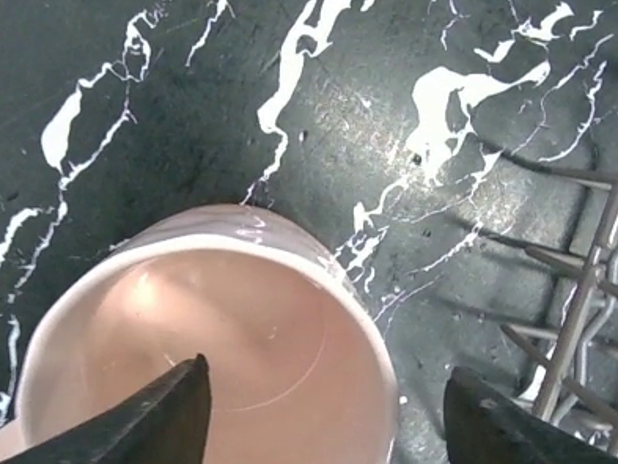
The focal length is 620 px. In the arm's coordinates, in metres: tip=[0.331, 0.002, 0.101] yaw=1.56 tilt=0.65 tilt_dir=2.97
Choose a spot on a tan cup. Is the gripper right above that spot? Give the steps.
Tan cup: at (228, 283)
Going straight down, the gripper lands at: (304, 306)
Offset right in the picture ≈ -0.027 m
Offset up in the picture ≈ 0.009 m
Picture right, in the arm's axes = (cos(yaw), sin(yaw)) = (cos(1.56), sin(1.56)) = (0.011, 1.000)
Picture up, in the arm's axes = (-sin(yaw), cos(yaw)) = (-1.000, 0.011)
Move = offset right × picture right + offset up × picture up = -0.027 × (0.011, 1.000) + 0.009 × (-1.000, 0.011) = (-0.009, -0.027) m
Target = tip + move = (0.331, 0.002) + (-0.009, -0.027) = (0.322, -0.025) m
Distance to move = √((-0.009)² + (-0.027)²) = 0.028 m
Lined up (within 0.02 m)? 0.028 ≥ 0.02, so no
